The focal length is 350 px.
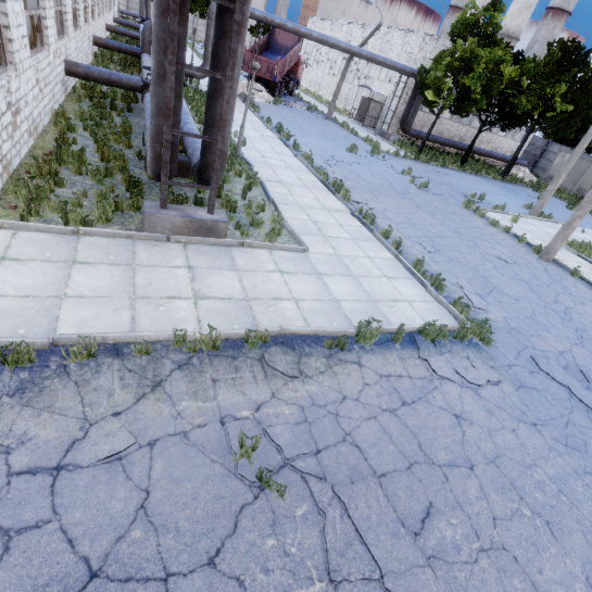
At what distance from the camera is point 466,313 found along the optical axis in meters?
8.24

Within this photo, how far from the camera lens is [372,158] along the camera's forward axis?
22.1 meters

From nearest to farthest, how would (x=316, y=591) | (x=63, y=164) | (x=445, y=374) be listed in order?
(x=316, y=591) → (x=445, y=374) → (x=63, y=164)

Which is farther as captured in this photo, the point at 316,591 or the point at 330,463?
the point at 330,463

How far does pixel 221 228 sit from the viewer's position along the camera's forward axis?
793cm

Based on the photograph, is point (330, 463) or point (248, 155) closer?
point (330, 463)

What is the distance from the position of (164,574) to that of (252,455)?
140cm

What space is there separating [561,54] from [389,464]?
35.3 metres

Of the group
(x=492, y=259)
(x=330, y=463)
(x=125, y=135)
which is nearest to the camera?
(x=330, y=463)

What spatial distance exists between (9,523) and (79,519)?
57 cm

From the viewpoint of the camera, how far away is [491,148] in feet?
123

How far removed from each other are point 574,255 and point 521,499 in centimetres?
1594

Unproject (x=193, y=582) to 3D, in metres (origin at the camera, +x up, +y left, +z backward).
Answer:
(-2.61, 0.93, -3.11)

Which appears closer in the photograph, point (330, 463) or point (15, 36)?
point (330, 463)

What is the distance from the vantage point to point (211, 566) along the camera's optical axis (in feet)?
10.6

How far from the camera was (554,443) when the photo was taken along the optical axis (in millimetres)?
5837

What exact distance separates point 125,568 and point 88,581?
284 mm

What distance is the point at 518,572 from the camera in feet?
13.0

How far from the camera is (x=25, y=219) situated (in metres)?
6.78

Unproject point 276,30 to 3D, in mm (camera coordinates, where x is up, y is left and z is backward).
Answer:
(24714, 1824, -32960)

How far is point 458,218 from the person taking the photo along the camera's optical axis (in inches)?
629

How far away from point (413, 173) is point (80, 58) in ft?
63.3

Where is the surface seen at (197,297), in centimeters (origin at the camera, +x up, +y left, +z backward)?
(-2, 181, -637)
